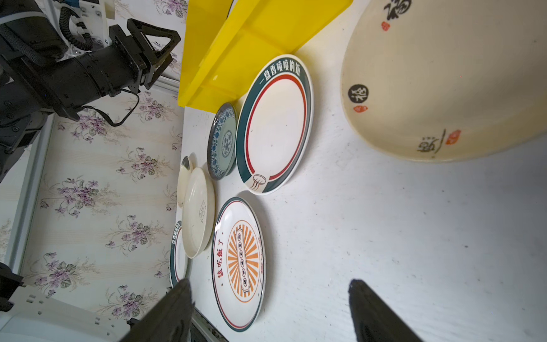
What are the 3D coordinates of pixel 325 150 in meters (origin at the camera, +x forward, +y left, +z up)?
(0.225, -0.055, 0.020)

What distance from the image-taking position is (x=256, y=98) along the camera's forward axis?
1.119ft

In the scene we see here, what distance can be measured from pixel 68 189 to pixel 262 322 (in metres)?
0.731

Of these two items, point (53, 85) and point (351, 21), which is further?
point (53, 85)

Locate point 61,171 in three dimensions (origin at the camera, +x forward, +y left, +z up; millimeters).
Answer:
(631, 660, 0)

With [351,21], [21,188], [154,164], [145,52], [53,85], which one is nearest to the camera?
[351,21]

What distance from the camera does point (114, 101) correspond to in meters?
0.748

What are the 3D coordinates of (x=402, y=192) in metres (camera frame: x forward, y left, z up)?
(0.161, -0.097, -0.015)

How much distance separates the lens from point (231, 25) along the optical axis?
0.771 ft

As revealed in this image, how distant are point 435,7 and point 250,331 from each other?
1.272 ft

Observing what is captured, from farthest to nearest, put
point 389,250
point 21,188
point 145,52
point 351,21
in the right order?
point 21,188, point 145,52, point 351,21, point 389,250

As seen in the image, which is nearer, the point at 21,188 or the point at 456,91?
the point at 456,91

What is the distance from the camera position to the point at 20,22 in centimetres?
24.2

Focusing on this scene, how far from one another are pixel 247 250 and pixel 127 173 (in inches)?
25.36

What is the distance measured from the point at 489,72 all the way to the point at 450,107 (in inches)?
0.94

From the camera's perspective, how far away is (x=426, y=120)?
153 mm

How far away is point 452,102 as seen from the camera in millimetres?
142

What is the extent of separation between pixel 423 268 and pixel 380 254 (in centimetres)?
2.9

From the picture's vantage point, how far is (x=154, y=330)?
64mm

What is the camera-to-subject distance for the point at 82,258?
2.047 feet

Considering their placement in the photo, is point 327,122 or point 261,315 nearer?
point 327,122

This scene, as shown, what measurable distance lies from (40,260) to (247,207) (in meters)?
0.697

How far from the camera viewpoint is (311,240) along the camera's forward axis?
8.91 inches
